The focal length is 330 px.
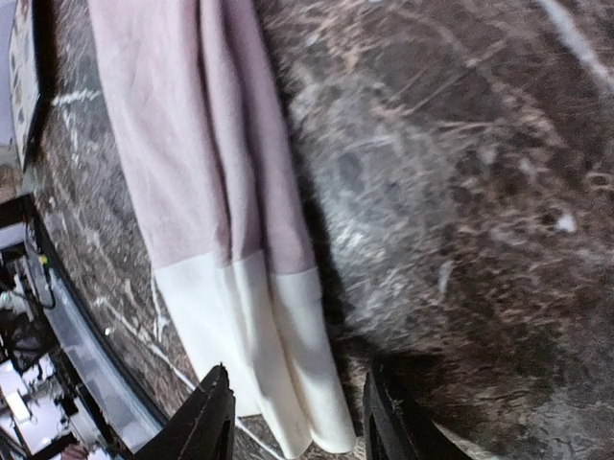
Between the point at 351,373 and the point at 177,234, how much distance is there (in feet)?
0.265

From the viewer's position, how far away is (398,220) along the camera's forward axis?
0.250ft

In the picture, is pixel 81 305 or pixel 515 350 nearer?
pixel 515 350

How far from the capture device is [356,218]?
3.26 inches

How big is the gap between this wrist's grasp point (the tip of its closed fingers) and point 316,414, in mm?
14

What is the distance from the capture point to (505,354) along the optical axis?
0.220ft

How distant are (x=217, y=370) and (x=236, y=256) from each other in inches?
1.36

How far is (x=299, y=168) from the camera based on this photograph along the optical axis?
89mm

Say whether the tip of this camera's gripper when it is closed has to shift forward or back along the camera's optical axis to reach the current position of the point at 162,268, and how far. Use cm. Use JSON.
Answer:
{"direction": "forward", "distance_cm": 4.4}

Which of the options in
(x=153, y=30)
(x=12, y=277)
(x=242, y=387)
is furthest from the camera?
(x=12, y=277)

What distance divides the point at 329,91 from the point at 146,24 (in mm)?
83

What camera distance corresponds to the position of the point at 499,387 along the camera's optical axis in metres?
0.070

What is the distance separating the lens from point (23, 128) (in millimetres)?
303

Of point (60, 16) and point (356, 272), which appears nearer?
point (356, 272)

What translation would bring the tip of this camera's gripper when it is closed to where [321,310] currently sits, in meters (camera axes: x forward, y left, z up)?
(0.001, -0.007, 0.028)

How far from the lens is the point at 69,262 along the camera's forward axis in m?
0.307

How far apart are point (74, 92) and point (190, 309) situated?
0.181 m

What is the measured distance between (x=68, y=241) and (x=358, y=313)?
0.318 metres

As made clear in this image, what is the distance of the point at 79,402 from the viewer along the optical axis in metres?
0.807

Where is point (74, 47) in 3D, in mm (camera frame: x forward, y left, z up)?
(170, 158, 129)

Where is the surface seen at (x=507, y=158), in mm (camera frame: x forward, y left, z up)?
(57, -43, 15)

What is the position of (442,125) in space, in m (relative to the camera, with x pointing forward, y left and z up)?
(0.063, -0.031, 0.023)

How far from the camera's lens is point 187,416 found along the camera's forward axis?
0.067m

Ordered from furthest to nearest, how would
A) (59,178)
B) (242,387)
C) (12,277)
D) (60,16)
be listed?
(12,277) → (59,178) → (60,16) → (242,387)

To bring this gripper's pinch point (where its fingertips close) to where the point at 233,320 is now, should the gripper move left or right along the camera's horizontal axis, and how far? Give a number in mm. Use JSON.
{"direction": "left", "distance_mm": 20}

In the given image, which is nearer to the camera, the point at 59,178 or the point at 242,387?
the point at 242,387

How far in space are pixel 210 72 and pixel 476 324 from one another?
97mm
